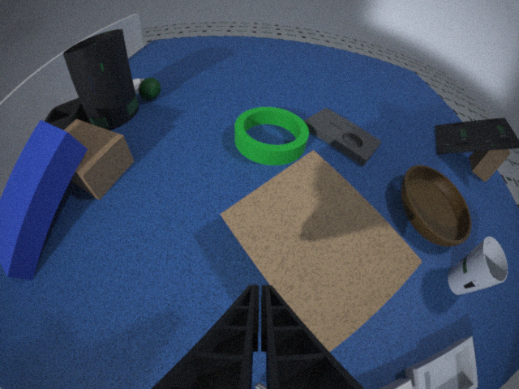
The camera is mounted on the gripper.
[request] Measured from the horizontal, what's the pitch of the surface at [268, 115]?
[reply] ~89 degrees
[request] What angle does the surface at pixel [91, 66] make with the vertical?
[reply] ~0 degrees
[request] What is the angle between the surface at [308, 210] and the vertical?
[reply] ~75 degrees
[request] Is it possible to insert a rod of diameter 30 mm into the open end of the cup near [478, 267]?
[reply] Yep
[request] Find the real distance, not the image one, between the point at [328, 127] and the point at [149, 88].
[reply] ~305 mm
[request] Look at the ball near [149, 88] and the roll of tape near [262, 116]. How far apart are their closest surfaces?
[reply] ~174 mm
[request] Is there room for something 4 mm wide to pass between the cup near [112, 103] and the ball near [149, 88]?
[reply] Yep
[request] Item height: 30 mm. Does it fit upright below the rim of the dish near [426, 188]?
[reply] Nope
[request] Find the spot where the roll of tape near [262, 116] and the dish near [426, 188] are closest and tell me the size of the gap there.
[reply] ~139 mm
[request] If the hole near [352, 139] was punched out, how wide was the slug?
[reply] ~34 mm
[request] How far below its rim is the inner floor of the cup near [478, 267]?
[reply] ~65 mm
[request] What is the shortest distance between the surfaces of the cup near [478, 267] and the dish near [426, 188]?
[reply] ~19 mm
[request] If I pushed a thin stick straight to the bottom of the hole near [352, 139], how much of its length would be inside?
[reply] ~9 mm
